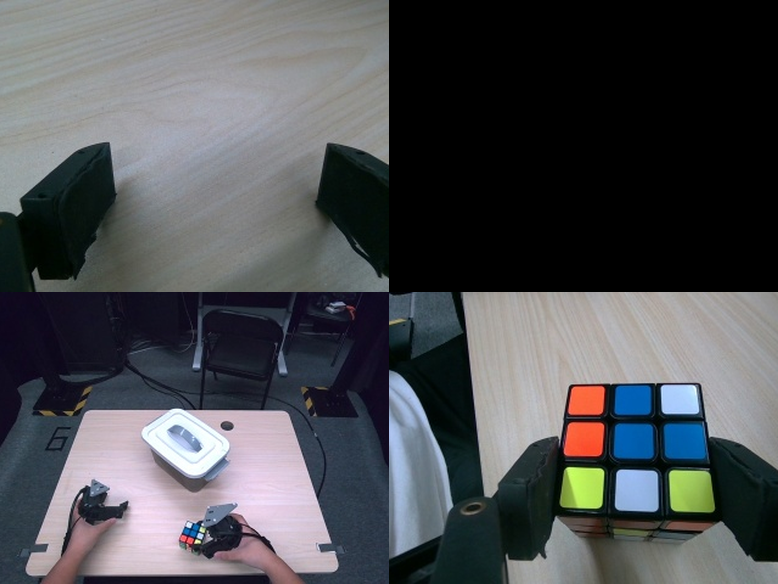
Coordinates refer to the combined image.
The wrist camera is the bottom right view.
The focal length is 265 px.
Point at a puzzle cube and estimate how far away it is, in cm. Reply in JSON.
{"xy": [635, 451], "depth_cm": 8.3}
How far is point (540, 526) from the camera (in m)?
0.071
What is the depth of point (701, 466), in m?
0.081
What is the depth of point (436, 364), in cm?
27.7
